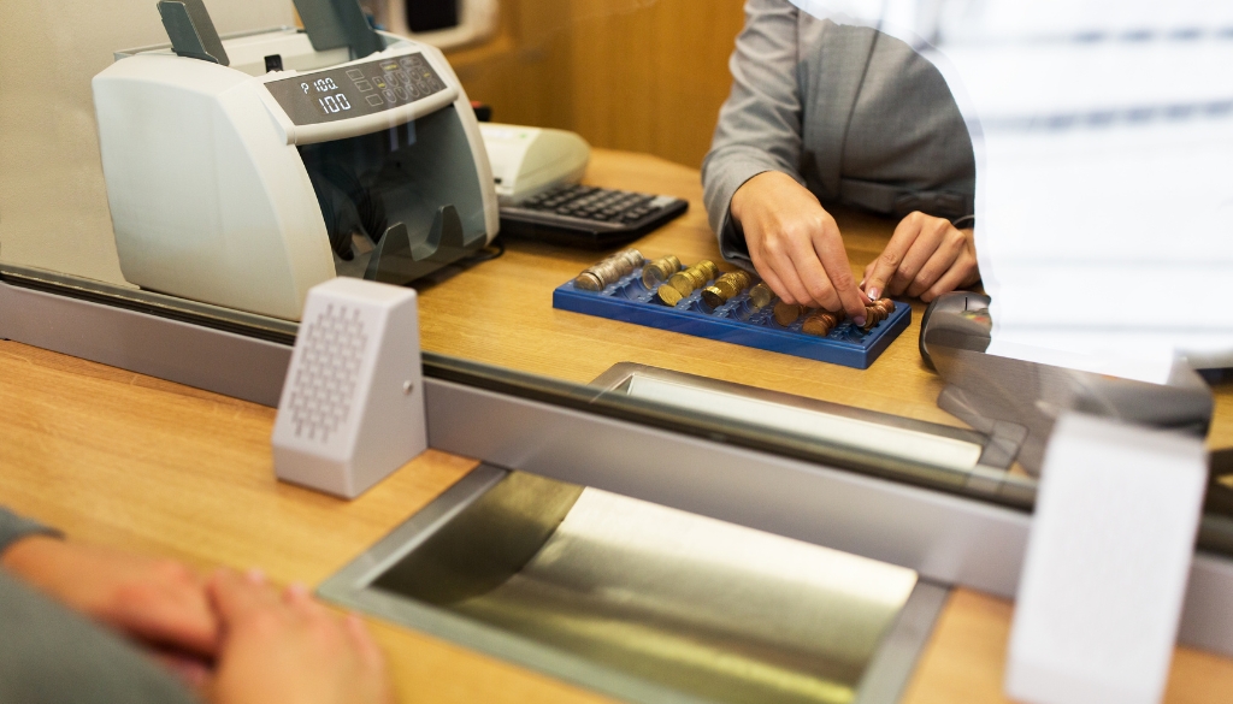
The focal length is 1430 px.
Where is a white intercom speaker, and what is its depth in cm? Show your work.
Pixel: (352, 389)
Edge pixels: (331, 492), (373, 283)
Size in pixels = sqrt((373 - 331)^2 + (492 - 283)^2) = 213 px
Actual size: about 13.8 cm
Distance = focal length * actual size / size in pixels = 1430 * 13.8 / 213 = 92.6 cm
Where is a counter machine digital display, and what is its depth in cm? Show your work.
Pixel: (355, 89)
Edge pixels: (276, 100), (440, 77)
Size in pixels = sqrt((440 - 276)^2 + (100 - 77)^2) = 166 px
Actual size: about 12.4 cm
Distance = focal length * actual size / size in pixels = 1430 * 12.4 / 166 = 106.8 cm
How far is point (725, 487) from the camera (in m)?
0.901
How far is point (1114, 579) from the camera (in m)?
0.745
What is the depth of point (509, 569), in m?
0.962
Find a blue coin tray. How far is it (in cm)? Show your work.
Pixel: (732, 320)
Edge pixels: (553, 294), (888, 345)
Size in pixels = sqrt((888 - 553)^2 + (345 - 294)^2) = 339 px
Actual size: about 24.3 cm
Distance = focal length * actual size / size in pixels = 1430 * 24.3 / 339 = 102.5 cm
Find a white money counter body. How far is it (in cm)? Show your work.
Pixel: (290, 169)
Edge pixels: (105, 169), (490, 169)
Size in pixels = 490 - 105 = 385 px
Actual size: about 28.6 cm
Distance = focal length * actual size / size in pixels = 1430 * 28.6 / 385 = 106.2 cm
